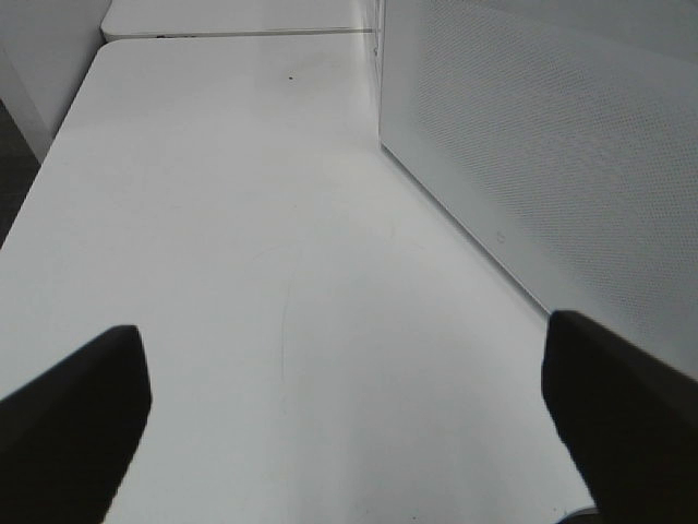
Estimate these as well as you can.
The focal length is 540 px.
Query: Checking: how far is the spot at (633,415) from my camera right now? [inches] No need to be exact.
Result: 4 inches.
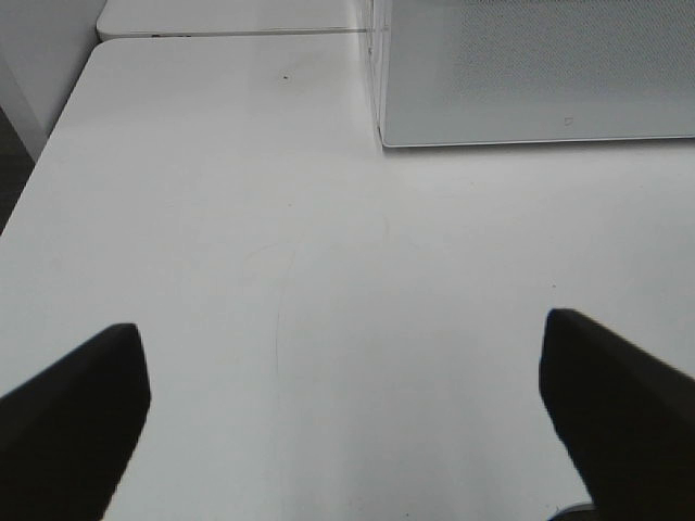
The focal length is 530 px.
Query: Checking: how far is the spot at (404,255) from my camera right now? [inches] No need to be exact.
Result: 18 inches.
